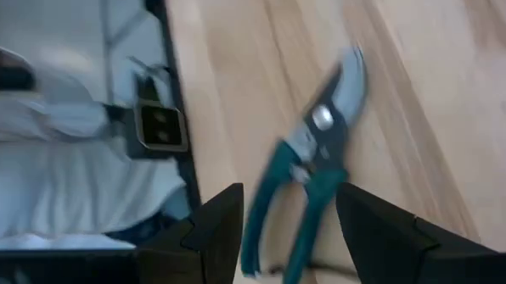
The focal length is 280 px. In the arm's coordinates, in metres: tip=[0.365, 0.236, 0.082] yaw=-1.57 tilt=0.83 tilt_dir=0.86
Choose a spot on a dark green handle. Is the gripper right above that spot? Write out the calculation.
Dark green handle: pixel (277, 177)
Spot straight below the gripper: (358, 191)
Error right in the picture: about -0.046 m
Error up in the picture: about 0.009 m
Picture right, in the arm's axes = (cos(yaw), sin(yaw)) = (cos(-1.57), sin(-1.57)) = (0.001, -1.000)
Picture up, in the arm's axes = (-sin(yaw), cos(yaw)) = (1.000, 0.001)
Move = error right * picture right + error up * picture up = -0.046 * (0.001, -1.000) + 0.009 * (1.000, 0.001) = (0.009, 0.046) m
Goal = tip + move = (0.365, 0.236) + (0.009, 0.046) = (0.374, 0.282) m
Distance to move = sqrt(0.009^2 + 0.046^2) = 0.047 m
Lined up (within 0.02 m)? 0.047 >= 0.02, so no
